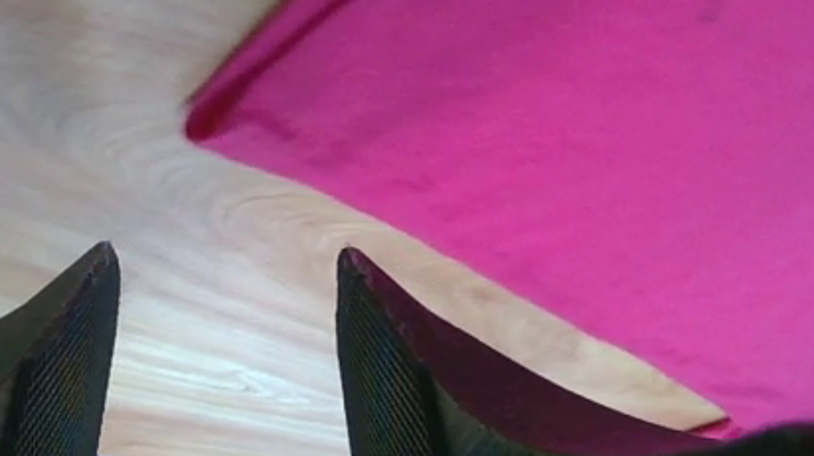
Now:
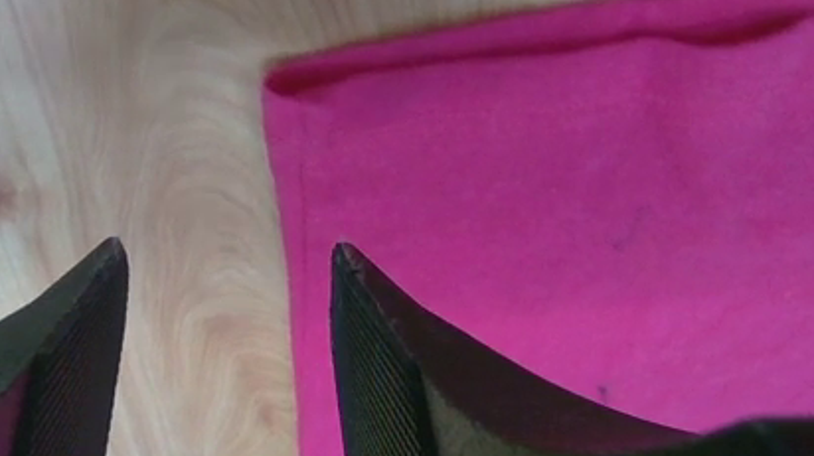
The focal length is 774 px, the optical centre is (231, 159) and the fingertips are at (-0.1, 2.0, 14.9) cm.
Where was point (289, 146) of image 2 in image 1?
[261, 153]
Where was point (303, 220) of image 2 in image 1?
[339, 181]
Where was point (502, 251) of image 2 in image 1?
[569, 93]
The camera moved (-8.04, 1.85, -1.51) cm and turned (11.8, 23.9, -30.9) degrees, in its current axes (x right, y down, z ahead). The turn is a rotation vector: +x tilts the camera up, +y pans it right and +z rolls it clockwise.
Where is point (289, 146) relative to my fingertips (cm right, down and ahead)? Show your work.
Same point in image 1: (261, 153)
Lens distortion: small
Without the rotation = (261, 153) rotated by (-11.8, -23.9, 30.9) degrees = (-111, 240)
Shift in x = -111 - 289 = -400 px
Pixels from centre = -111 - 231 = -342 px
Depth = (focal length * move right - pixels from centre * move ahead) / shift = (774 * (-8.04) - (-342) * (-1.51)) / (-400) = (-6222.96 - 516.42) / (-400) = -6739.38 / (-400) = 16.8 cm
Right of the camera = (x - centre x) * depth / focal length = (289 - 231) * 16.8 / 774 = 1.3 cm
Down from the camera = (y - centre y) * depth / focal length = (146 - 159) * 16.8 / 774 = -0.3 cm
From the fingertips = (right, down, depth) - fingertips = (1.3, -0.3, 16.8) - (-0.1, 2.0, 14.9) = (1.4, -2.3, 1.9) cm
Is that point where the fingertips would close? no
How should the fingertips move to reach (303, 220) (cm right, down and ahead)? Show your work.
Same point in image 1: (339, 181)
Lens distortion: small
Without the rotation = (339, 181) rotated by (-11.8, -23.9, 30.9) degrees = (-51, 308)
Shift in x = -51 - 303 = -354 px
Pixels from centre = -51 - 231 = -282 px
Depth = (focal length * move right - pixels from centre * move ahead) / shift = (774 * (-8.04) - (-282) * (-1.51)) / (-354) = (-6222.96 - 425.82) / (-354) = -6648.78 / (-354) = 18.8 cm
Right of the camera = (x - centre x) * depth / focal length = (303 - 231) * 18.8 / 774 = 1.7 cm
Down from the camera = (y - centre y) * depth / focal length = (220 - 159) * 18.8 / 774 = 1.5 cm
From the fingertips = (right, down, depth) - fingertips = (1.7, 1.5, 18.8) - (-0.1, 2.0, 14.9) = (1.8, -0.5, 3.9) cm
Is that point where the fingertips would close? no
